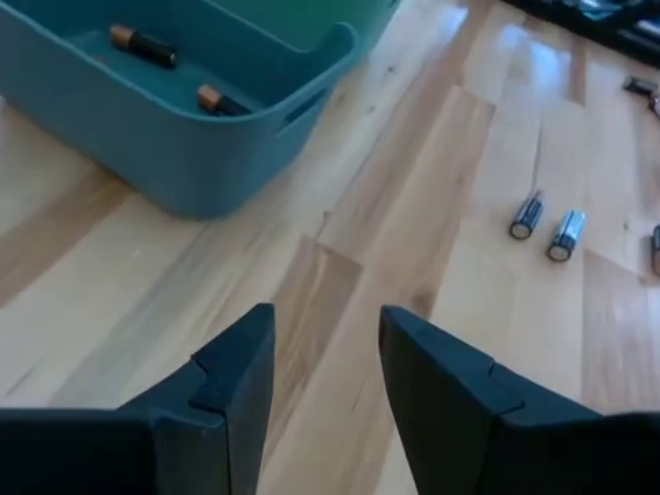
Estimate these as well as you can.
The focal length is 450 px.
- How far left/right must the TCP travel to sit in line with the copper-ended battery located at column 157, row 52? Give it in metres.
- left 0.10 meters
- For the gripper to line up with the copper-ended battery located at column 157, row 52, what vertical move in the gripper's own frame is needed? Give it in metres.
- up 0.08 meters
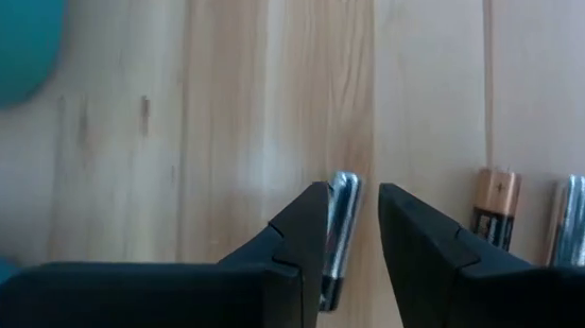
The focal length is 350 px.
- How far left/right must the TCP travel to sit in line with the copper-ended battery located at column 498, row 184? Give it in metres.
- right 0.05 meters
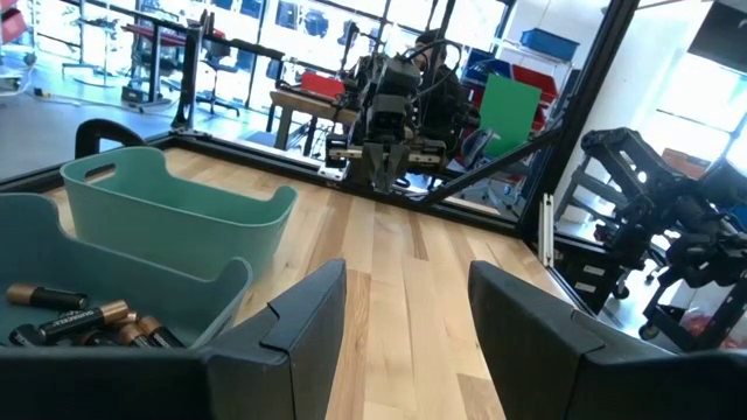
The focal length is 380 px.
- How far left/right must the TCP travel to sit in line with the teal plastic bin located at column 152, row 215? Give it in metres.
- left 0.20 meters
